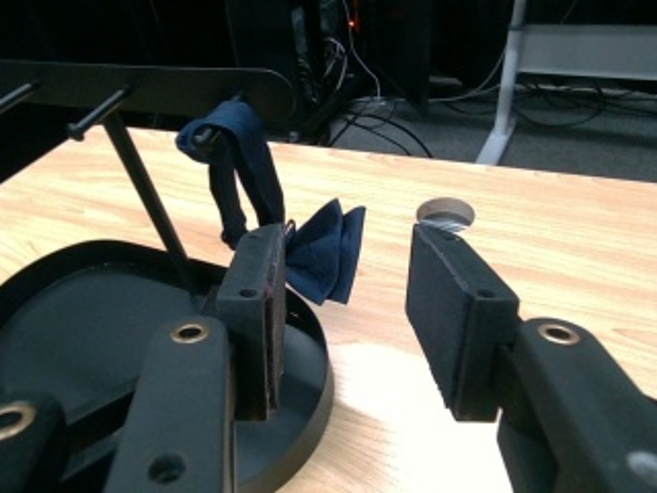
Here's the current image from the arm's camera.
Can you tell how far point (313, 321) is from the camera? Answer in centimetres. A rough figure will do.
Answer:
30cm
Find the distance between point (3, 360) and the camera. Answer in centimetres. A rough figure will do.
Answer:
34cm
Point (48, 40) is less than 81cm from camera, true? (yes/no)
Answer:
No
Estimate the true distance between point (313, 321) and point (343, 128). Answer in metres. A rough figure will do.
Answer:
1.58m
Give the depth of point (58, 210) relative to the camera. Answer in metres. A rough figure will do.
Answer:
0.49m
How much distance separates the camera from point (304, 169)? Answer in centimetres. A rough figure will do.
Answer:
48cm
